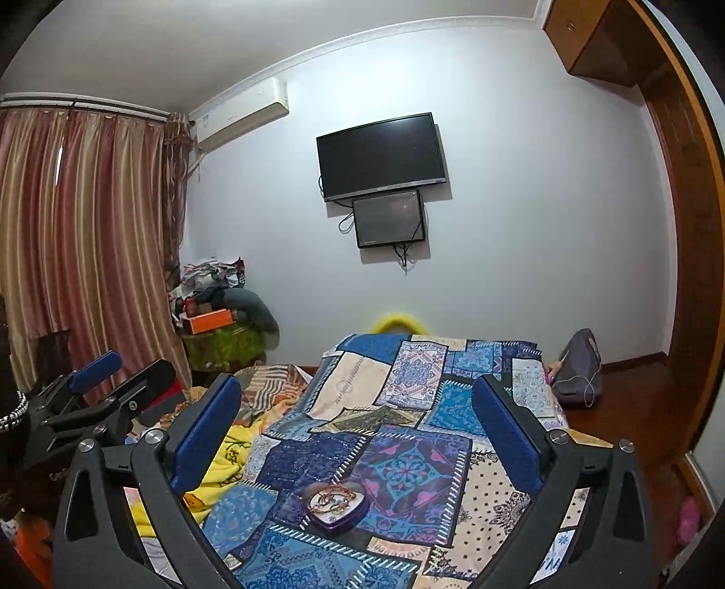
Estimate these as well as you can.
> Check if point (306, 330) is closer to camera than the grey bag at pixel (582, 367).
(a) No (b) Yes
(a) No
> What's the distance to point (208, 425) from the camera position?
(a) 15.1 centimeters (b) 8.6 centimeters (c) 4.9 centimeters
(b) 8.6 centimeters
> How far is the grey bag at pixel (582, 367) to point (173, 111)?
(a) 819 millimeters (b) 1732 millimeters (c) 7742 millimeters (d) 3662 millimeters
(d) 3662 millimeters
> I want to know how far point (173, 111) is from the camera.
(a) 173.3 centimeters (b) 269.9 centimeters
(a) 173.3 centimeters
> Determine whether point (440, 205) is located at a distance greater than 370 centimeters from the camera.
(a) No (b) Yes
(a) No
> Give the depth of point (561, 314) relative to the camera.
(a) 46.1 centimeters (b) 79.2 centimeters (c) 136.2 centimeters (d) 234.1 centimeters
(c) 136.2 centimeters
